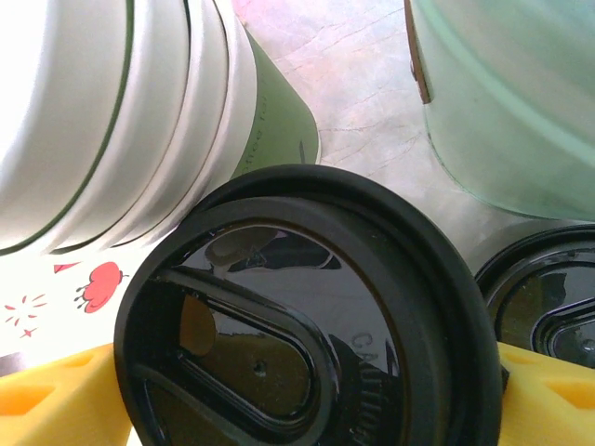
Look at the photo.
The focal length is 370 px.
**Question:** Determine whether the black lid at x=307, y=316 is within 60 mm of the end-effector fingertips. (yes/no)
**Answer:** yes

